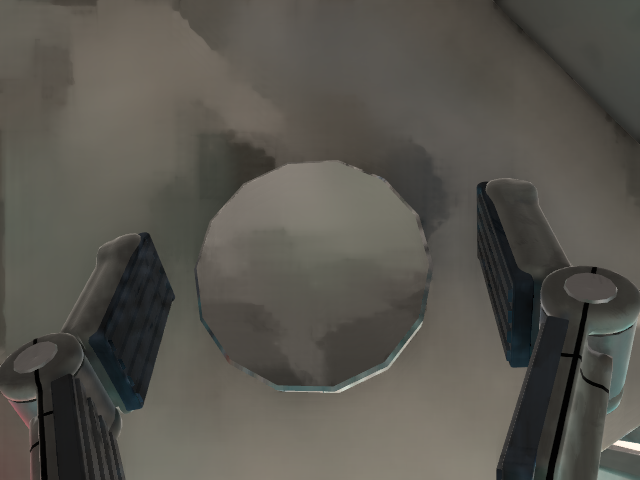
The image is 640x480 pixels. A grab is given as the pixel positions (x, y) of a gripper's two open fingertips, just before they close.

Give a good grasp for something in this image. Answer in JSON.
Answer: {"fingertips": [[208, 368], [441, 225]]}

